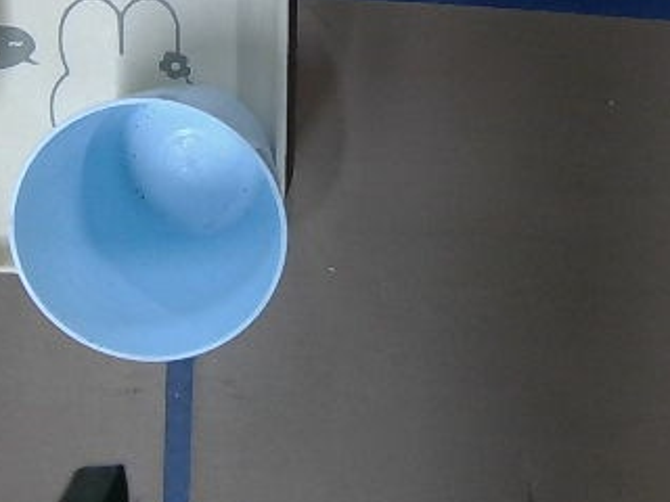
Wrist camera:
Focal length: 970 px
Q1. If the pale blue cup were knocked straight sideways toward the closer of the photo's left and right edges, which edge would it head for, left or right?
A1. left

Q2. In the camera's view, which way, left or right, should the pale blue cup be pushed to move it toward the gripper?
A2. right

